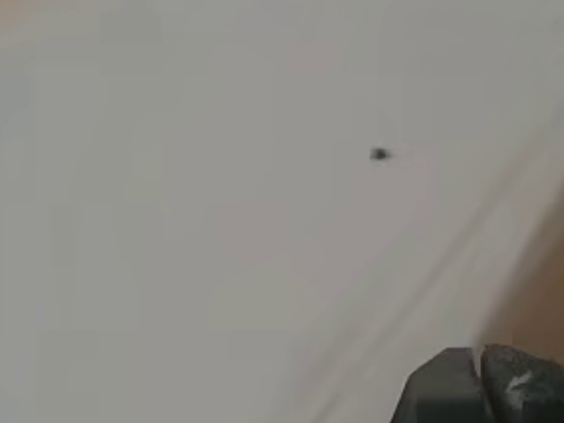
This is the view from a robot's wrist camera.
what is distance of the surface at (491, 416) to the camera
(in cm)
Around 7.3 centimetres.
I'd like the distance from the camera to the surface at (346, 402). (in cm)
Around 19.7 centimetres.
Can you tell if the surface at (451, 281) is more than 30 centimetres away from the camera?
No.
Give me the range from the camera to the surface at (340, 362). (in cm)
Around 20.6 centimetres.
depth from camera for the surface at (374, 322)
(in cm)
Around 20.9 centimetres.
